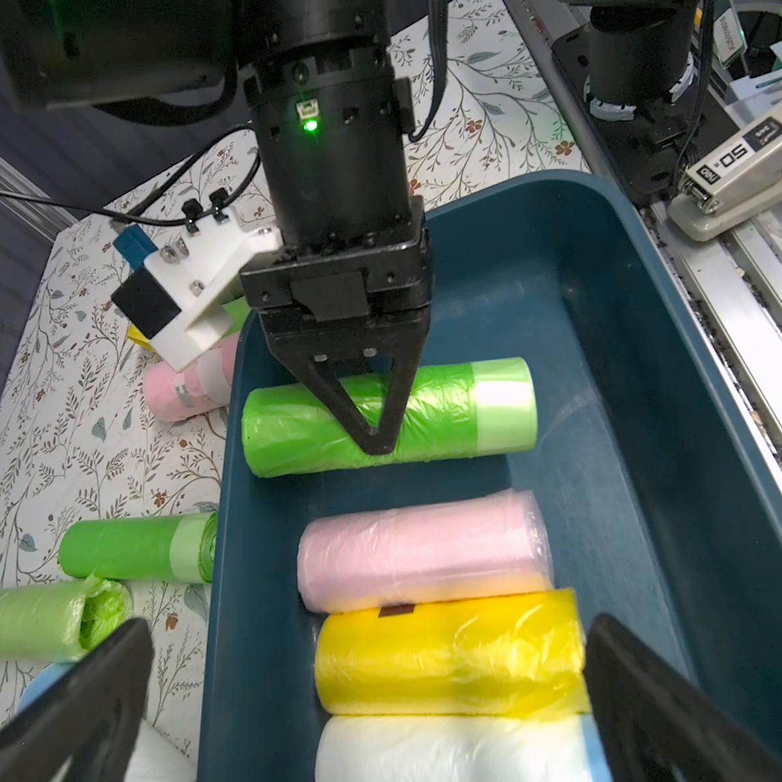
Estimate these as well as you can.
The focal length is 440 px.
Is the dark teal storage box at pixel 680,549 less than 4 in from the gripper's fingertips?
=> no
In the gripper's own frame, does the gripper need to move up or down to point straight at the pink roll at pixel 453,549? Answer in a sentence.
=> To aim directly at the pink roll at pixel 453,549, the end effector must shift, in its own frame, down.
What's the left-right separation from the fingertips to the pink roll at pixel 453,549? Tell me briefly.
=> Maybe 1.7 in to the right.
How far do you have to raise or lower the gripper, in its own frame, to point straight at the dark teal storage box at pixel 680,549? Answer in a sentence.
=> For the arm to point straight at the dark teal storage box at pixel 680,549, its up/down shift in gripper coordinates is 2.7 in down.
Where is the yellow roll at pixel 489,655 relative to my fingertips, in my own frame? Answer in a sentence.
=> The yellow roll at pixel 489,655 is 2.1 in to the right, 3.6 in down and 2.2 in forward.
